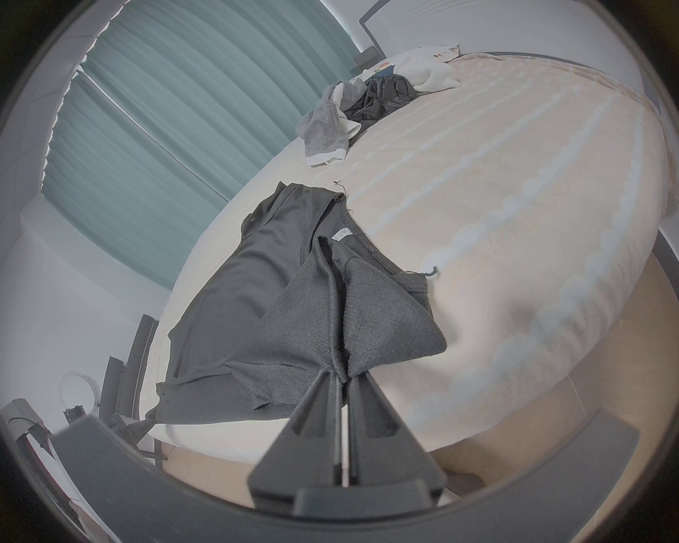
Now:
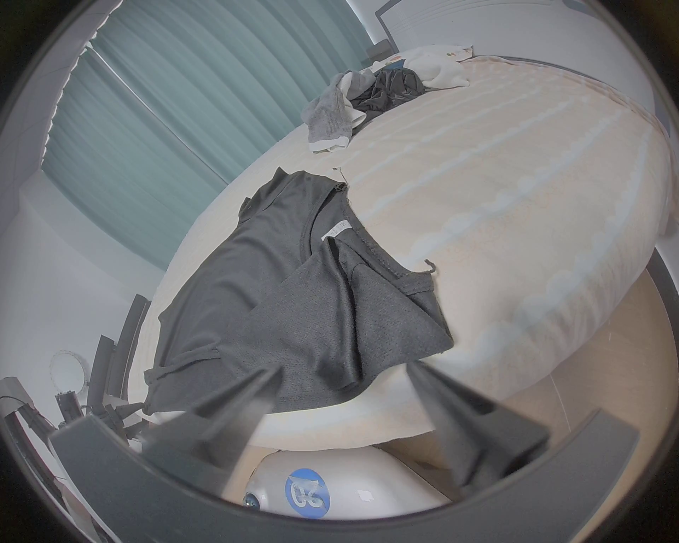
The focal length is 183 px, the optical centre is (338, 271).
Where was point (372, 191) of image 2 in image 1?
[376, 205]
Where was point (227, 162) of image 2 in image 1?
[226, 180]
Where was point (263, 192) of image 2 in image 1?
[264, 206]
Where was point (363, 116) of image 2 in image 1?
[358, 126]
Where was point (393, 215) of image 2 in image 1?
[399, 229]
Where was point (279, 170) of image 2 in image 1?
[280, 184]
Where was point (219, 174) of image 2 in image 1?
[219, 192]
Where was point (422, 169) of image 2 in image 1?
[424, 178]
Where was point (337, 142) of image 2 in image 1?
[335, 154]
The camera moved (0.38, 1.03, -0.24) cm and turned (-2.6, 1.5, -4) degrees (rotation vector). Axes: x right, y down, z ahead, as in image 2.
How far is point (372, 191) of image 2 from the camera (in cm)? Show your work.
In image 1: (376, 205)
Lens distortion: small
Without the rotation = (376, 205) rotated by (2.6, -1.5, 4) degrees = (376, 199)
Parallax in y = 199 - 191 = 8 px, too small to triangulate
Estimated depth ≈ 19.7 cm
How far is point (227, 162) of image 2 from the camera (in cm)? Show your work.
In image 1: (226, 180)
Lens distortion: too large to triangulate
Estimated depth ≈ 130.4 cm
